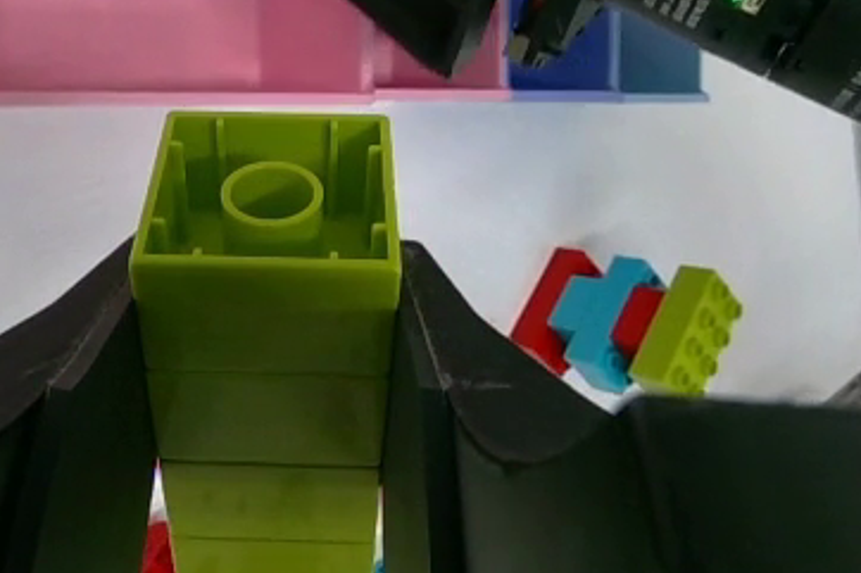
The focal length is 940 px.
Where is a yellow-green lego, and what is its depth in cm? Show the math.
Location: (688, 336)
Edge pixels: (655, 319), (722, 351)
Size in pixels = √((722 - 655)² + (351 - 319)²) = 74 px
Physical size ≈ 3.6 cm
Depth = focal length · physical size / size in pixels = 940 · 3.6 / 74 = 45.7 cm
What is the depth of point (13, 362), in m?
0.091
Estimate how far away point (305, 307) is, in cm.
11.2
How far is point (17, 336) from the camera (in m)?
0.099
